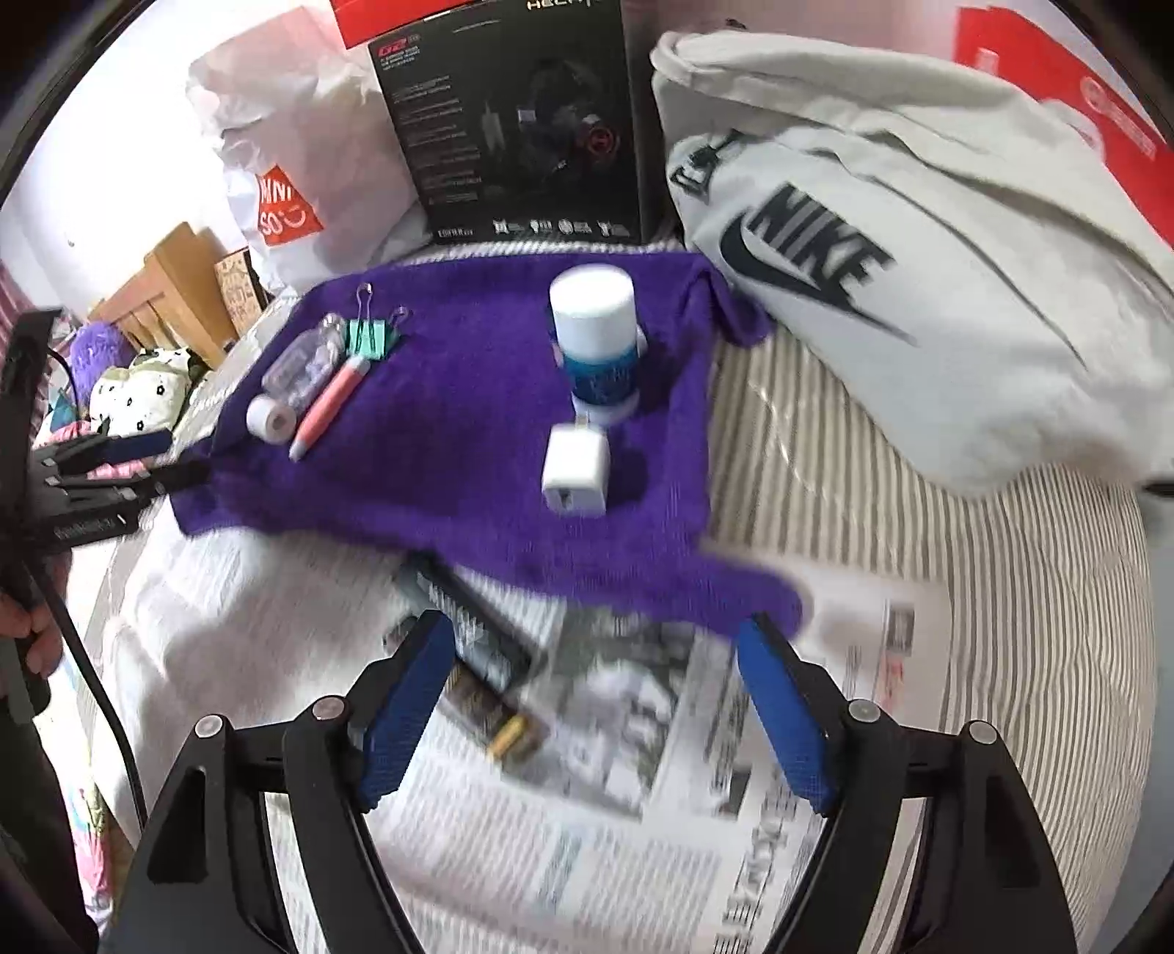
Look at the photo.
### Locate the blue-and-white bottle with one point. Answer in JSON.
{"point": [596, 333]}

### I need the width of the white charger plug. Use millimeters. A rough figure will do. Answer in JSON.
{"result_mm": 28}

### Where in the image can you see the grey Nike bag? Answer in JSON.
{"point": [917, 248]}

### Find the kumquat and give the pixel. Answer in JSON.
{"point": null}

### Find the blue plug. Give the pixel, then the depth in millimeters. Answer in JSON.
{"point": null, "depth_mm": null}

